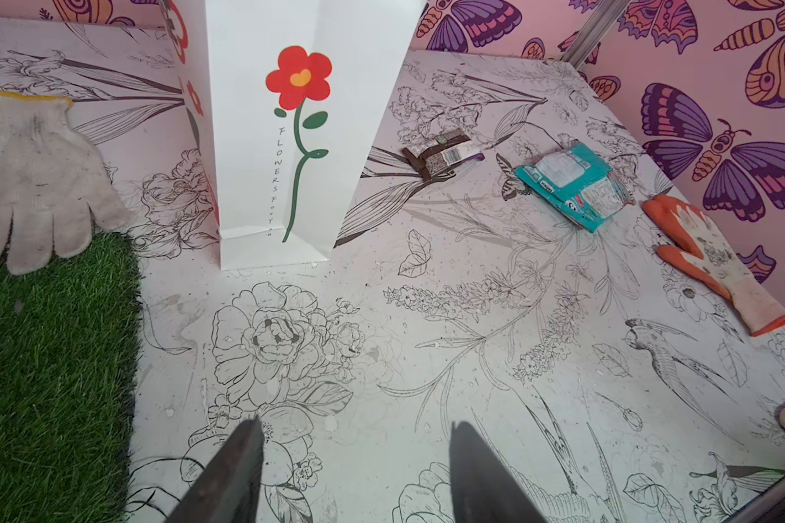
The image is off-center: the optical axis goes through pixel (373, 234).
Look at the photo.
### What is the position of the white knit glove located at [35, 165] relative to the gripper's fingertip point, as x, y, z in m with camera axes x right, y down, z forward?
(-0.308, -0.110, 0.267)

